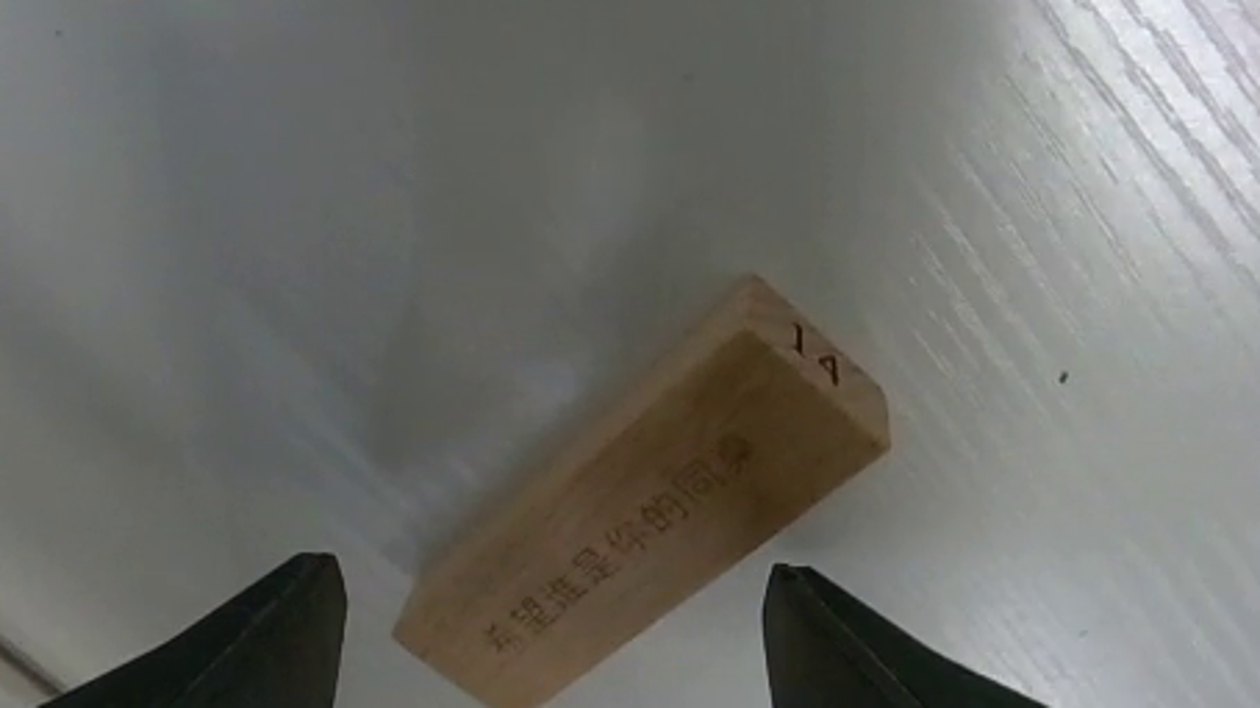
To fit around the wood block, the fingers should spread 27 mm.
The tabletop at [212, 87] appears at a camera distance of 136 mm.
The z-distance from the camera to the wood block is 142 mm.
